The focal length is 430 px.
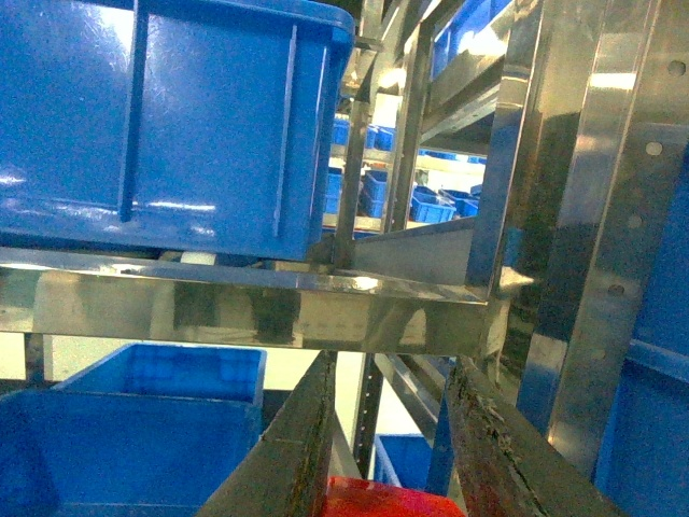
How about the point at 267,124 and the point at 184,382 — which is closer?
the point at 267,124

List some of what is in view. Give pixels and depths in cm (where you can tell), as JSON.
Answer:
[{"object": "red block", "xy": [381, 498]}, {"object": "shelf", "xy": [269, 302]}, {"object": "dark-blue crate", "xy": [162, 120], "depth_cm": 28.3}]

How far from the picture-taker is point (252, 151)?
11.63 inches

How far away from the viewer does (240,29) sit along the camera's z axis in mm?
284

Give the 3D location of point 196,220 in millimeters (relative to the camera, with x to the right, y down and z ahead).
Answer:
(-105, -34, 294)

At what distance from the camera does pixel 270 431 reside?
0.073 m

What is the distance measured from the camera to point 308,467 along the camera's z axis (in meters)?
0.068

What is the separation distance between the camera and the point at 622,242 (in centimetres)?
30.6

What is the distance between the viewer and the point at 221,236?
11.70 inches

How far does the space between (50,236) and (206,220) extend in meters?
0.098

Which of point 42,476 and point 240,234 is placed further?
point 42,476

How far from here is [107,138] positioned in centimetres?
27.8

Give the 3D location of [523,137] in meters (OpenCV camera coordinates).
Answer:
(0.103, -0.079, 0.256)

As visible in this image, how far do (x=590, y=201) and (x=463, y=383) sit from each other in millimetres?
280

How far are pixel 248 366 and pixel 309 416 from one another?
1.028m

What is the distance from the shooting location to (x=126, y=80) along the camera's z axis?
0.905 ft

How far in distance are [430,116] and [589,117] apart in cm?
62.1

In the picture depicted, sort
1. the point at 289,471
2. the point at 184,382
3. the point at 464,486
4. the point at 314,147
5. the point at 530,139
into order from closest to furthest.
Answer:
1. the point at 289,471
2. the point at 464,486
3. the point at 530,139
4. the point at 314,147
5. the point at 184,382
